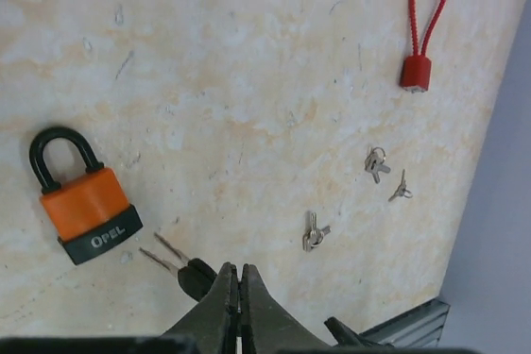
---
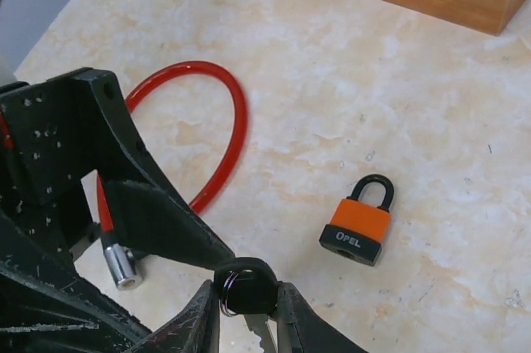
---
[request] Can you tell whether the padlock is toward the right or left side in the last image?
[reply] right
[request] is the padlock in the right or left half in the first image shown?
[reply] left
